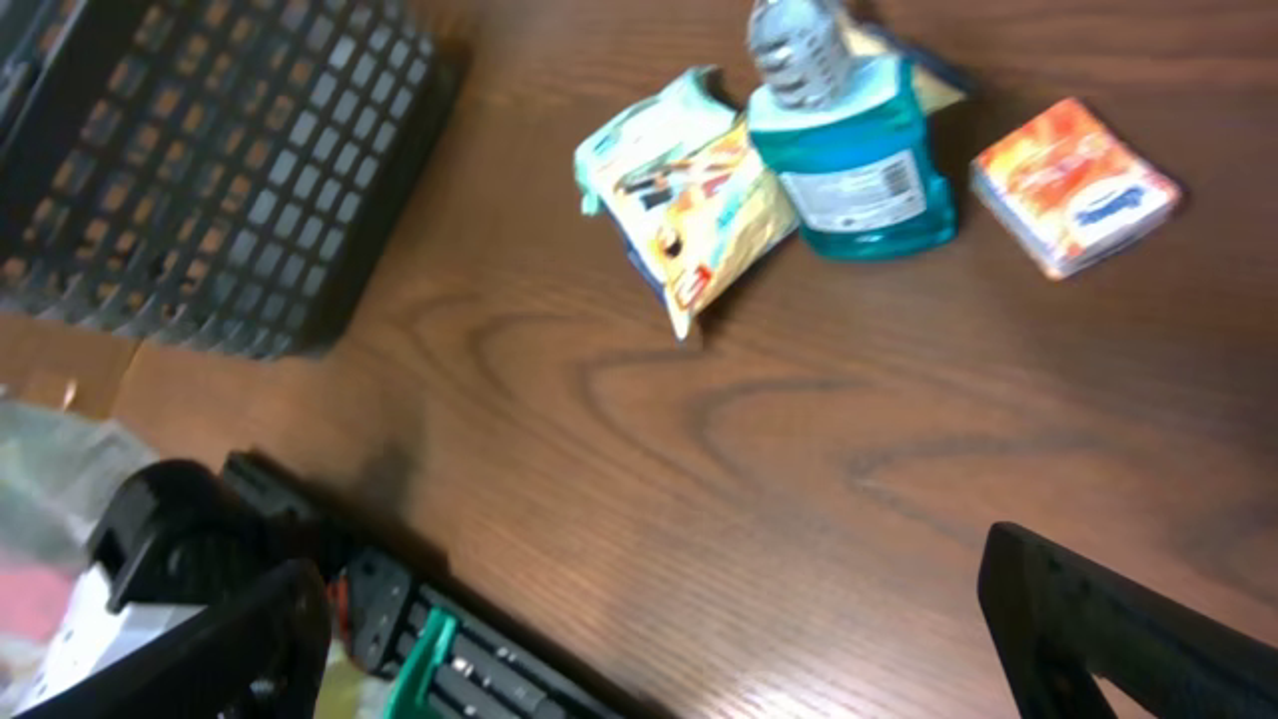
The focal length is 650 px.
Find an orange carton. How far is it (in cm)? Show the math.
Pixel: (1067, 186)
Edge pixels: (1022, 129), (1125, 245)
Size in the image = √((1125 - 1022)² + (245 - 129)²) = 155 px
Physical size ≈ 7.3 cm
Depth = focal length × physical size / size in the image = 650 × 7.3 / 155 = 30.6 cm
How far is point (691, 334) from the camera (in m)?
0.41
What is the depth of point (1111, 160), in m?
0.29
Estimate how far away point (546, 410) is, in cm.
45.0
